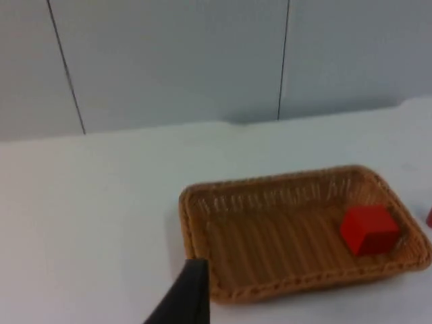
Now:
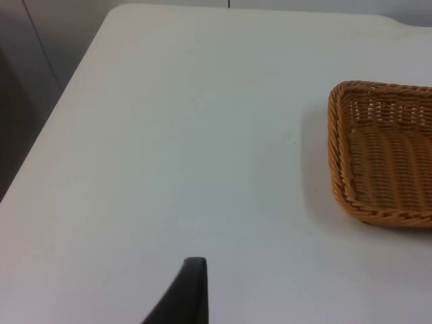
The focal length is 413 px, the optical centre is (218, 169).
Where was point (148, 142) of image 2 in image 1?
[17, 278]
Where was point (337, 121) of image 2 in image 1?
[188, 222]
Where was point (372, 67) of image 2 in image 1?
[216, 165]
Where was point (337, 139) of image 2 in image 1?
[190, 237]
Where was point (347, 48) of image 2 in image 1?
[194, 152]
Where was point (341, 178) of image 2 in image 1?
hidden
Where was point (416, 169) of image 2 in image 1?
[262, 245]
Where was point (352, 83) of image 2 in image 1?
[195, 186]
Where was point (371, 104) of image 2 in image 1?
[216, 199]
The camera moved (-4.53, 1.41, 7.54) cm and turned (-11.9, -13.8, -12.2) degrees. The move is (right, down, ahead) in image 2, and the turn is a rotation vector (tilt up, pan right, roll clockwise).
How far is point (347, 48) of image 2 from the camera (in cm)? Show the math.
In image 1: (194, 152)
Lens distortion: small
Corrected for the turn = (194, 152) rotated by (11.9, 13.8, 12.2) degrees = (309, 69)
Shift in x = 309 - 347 = -38 px
Pixels from centre = 309 - 218 = 91 px
Depth = (focal length * move right - pixels from centre * move ahead) / shift = (413 * (-4.53) - 91 * 7.54) / (-38) = (-1870.89 - 686.14) / (-38) = -2557.03 / (-38) = 67.3 cm
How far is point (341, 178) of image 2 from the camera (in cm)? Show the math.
In image 1: hidden, so can't triangulate
Depth: about 44.2 cm
